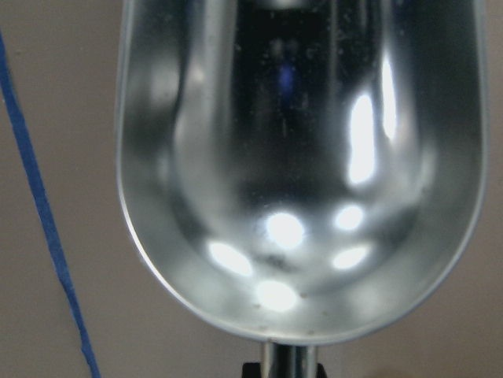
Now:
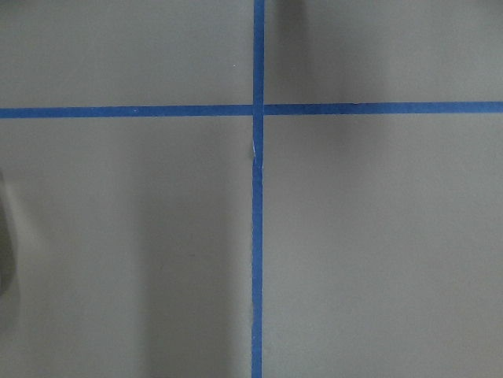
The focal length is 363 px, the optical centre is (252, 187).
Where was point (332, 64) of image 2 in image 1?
out of view
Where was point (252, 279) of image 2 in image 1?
out of view
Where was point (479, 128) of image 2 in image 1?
out of view
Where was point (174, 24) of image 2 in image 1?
out of view
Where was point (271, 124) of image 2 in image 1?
out of view
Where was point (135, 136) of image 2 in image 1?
out of view
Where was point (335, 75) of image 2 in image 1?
out of view
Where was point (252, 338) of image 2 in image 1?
out of view
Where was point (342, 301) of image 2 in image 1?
out of view
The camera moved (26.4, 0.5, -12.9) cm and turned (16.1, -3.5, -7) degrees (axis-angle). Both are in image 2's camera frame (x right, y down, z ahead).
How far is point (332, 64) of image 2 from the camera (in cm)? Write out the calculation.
In image 1: out of view, so can't triangulate
Estimated depth ≈ 33.3 cm
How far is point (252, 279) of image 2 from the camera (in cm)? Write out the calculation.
In image 1: out of view, so can't triangulate
Estimated depth ≈ 34.5 cm
